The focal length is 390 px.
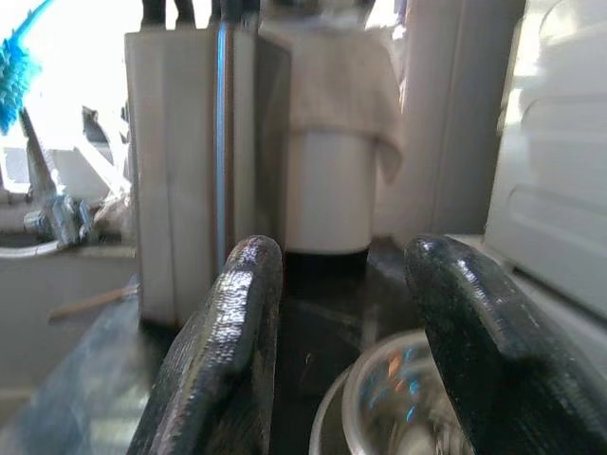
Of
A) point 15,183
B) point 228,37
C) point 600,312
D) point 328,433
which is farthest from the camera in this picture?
point 15,183

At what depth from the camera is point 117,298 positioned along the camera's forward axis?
38.2 centimetres

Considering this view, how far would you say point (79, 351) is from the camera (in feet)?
0.97

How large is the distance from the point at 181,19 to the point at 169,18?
1.2cm

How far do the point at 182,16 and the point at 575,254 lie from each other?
387mm

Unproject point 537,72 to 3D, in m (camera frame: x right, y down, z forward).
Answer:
(0.235, -0.147, 0.381)

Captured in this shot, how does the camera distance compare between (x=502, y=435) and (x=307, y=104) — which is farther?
(x=307, y=104)

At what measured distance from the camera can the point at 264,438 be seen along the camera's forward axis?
0.07 m

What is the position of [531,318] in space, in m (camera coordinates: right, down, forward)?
(0.037, 0.016, 0.061)

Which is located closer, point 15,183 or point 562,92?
point 562,92

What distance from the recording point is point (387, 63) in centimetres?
39.9

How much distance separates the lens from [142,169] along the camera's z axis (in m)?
0.29

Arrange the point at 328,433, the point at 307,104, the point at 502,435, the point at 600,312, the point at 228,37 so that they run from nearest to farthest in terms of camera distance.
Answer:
1. the point at 502,435
2. the point at 328,433
3. the point at 228,37
4. the point at 600,312
5. the point at 307,104

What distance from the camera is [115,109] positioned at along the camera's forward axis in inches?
21.63

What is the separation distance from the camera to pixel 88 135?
544 mm

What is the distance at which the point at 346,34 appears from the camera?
39.0 cm

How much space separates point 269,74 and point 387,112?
0.17m

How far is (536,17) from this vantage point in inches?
15.00

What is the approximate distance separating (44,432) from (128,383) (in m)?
0.05

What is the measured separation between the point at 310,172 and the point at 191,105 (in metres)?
0.18

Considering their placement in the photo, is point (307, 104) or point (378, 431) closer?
point (378, 431)

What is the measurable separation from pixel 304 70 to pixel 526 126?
9.34 inches

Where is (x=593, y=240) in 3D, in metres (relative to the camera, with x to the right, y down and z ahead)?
(0.238, 0.017, 0.311)
